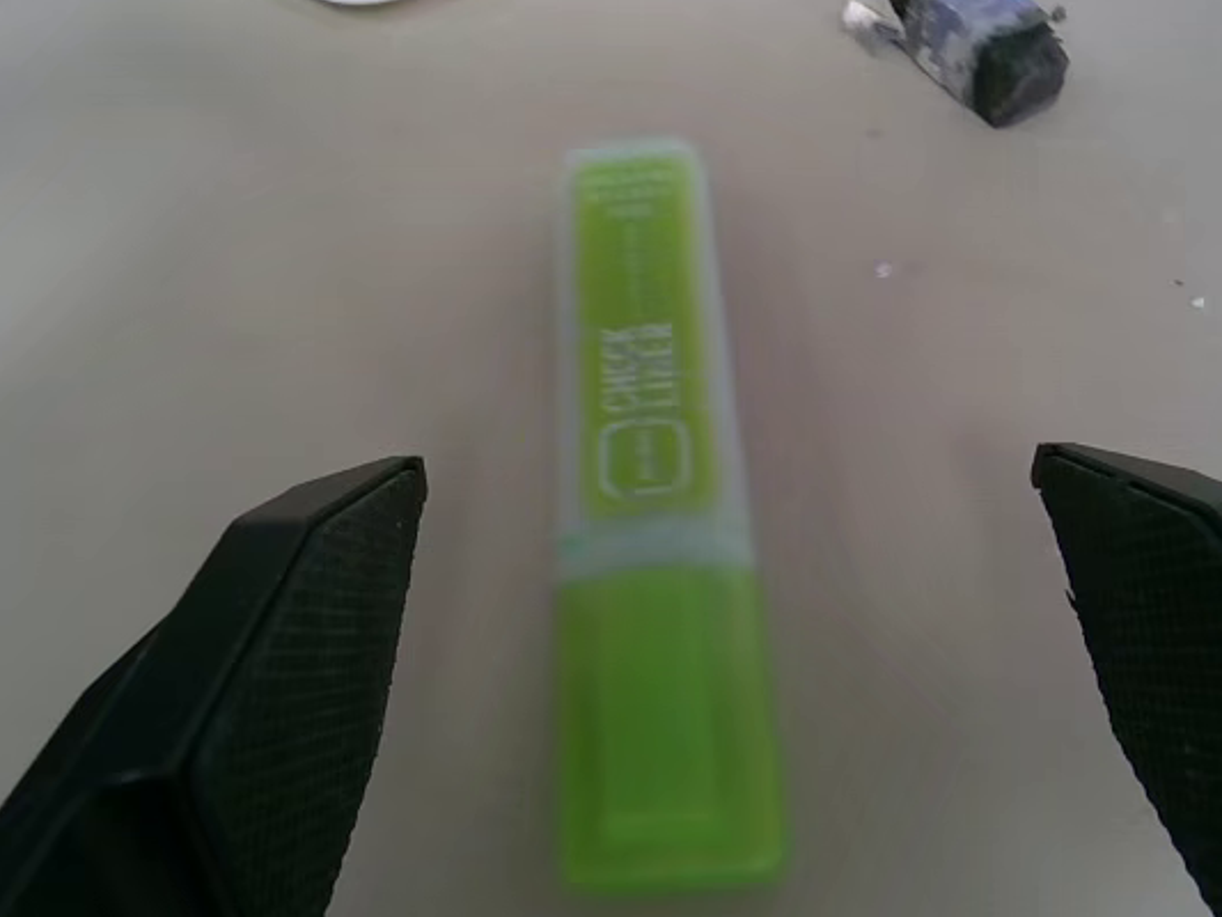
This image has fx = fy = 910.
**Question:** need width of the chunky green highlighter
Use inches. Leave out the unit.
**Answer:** 0.9

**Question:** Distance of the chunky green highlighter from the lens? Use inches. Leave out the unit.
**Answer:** 4.1

